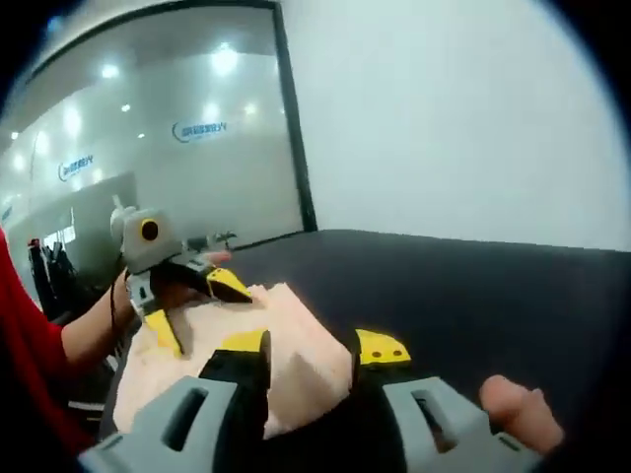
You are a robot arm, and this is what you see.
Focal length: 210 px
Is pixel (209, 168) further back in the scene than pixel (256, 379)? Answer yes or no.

yes

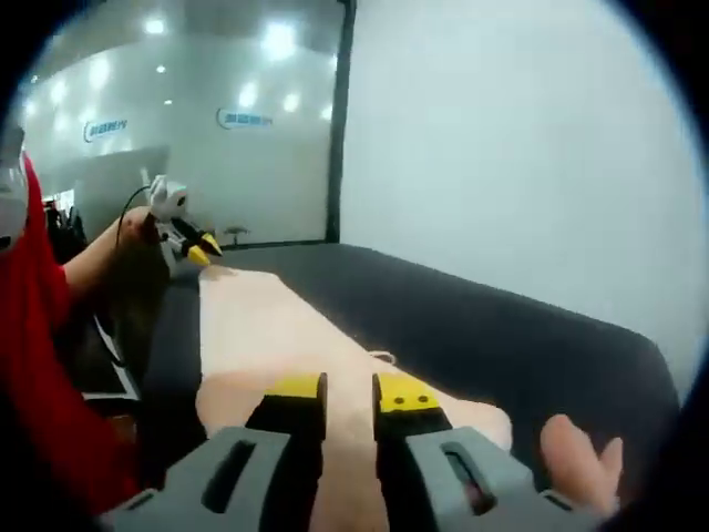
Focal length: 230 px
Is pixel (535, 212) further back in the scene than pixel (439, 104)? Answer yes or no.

no

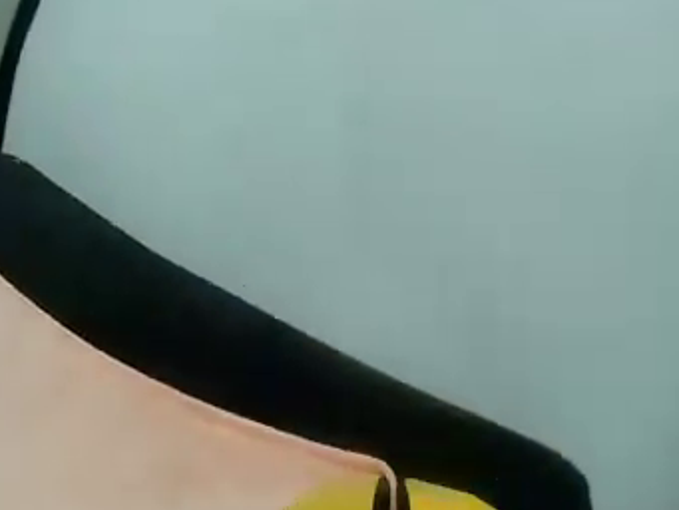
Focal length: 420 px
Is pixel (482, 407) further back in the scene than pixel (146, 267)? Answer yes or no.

no

